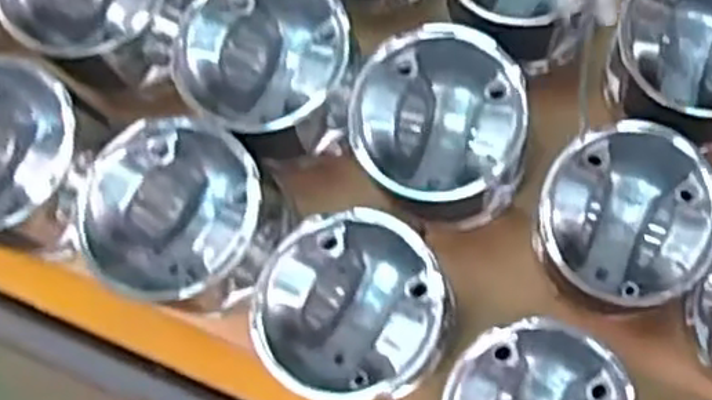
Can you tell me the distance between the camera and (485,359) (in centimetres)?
43.4

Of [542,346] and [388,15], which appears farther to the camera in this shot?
[388,15]

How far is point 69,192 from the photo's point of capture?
0.506 meters

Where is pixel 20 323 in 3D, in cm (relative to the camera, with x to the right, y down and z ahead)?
(-18.9, 7.2, 55.6)

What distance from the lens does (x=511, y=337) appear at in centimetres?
43.2

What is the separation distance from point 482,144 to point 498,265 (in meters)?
0.089

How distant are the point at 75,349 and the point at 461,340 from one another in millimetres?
222

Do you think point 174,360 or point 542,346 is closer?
point 542,346

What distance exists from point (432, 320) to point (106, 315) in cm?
20.9

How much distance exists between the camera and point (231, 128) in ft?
1.535

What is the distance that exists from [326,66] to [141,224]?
0.428 ft

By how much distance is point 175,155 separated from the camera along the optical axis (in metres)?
0.494

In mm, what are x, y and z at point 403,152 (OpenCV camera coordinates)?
(27, -26, 489)

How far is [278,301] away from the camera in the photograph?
46.4 cm

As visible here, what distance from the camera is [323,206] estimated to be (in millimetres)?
525

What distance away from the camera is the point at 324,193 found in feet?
1.726

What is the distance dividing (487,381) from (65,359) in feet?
0.827

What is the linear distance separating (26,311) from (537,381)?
300 mm

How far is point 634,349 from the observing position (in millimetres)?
492

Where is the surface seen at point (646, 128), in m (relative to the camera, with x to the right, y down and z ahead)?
(0.148, -0.037, 0.434)

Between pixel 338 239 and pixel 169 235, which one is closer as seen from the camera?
pixel 338 239
